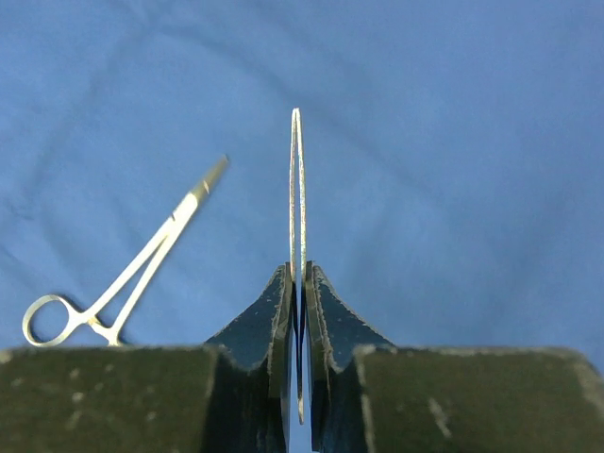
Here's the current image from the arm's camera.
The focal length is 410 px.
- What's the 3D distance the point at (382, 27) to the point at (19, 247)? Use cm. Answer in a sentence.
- That's roughly 23.3cm.
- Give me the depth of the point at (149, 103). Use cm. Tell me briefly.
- Estimated at 22.4cm.
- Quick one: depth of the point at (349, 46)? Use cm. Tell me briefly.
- Maybe 22.8cm.
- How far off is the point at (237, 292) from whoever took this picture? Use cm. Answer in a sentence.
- It's about 21.9cm away.
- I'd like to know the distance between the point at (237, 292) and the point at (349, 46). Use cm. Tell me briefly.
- Around 14.9cm, point to point.
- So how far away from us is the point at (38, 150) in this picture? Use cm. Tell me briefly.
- Roughly 22.1cm from the viewpoint.
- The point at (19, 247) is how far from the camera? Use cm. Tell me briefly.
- Looks like 21.8cm.
